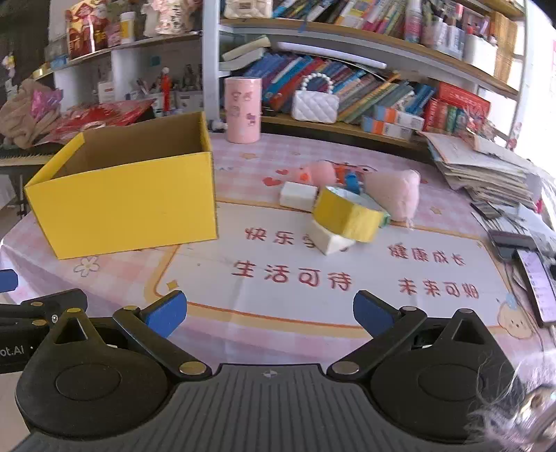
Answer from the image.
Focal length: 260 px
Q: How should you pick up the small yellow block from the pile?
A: Grip its sides gently and lift straight up
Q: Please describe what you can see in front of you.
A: A black two-jawed gripper faces a table with a floral-patterned cover, holding a yellow open box and a small cluster of colourful blocks, with shelves of books behind.
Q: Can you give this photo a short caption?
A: Yellow bin and blocks on floral tabletop
Q: please estimate depth for the spot at pixel (57,158)
In centimetres, please.
A: 27.4 cm
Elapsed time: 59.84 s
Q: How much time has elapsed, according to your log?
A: The elapsed time is 59.84 s.
